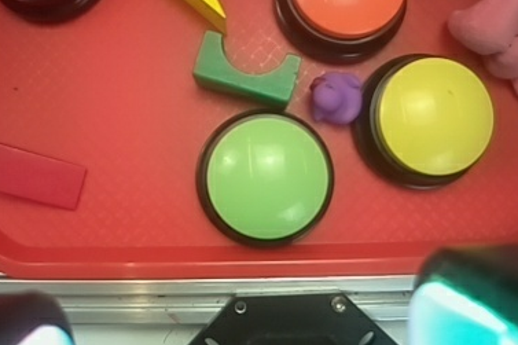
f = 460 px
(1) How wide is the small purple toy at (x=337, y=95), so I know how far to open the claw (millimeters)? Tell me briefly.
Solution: 31 mm
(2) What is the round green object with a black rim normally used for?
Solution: Being pressed as a button
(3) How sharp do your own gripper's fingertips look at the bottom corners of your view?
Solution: Blurry and out of focus
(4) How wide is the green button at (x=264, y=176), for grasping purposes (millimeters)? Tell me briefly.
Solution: Probably around 80 mm.
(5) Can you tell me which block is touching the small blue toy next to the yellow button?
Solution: The small toy next to the yellow button is purple, not blue.
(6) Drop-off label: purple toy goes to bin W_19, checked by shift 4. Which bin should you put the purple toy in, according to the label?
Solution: The purple toy should go in bin W_19.
